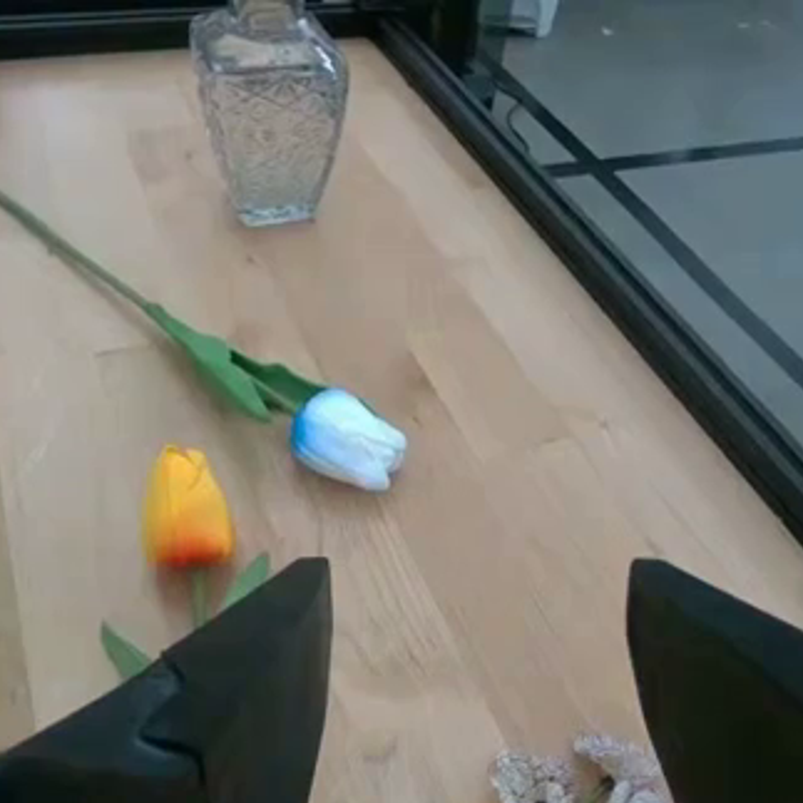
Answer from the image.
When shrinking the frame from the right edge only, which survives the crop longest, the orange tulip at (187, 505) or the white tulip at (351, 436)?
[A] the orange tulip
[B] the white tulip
[A] the orange tulip
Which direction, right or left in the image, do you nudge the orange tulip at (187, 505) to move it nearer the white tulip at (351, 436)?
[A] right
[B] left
[A] right
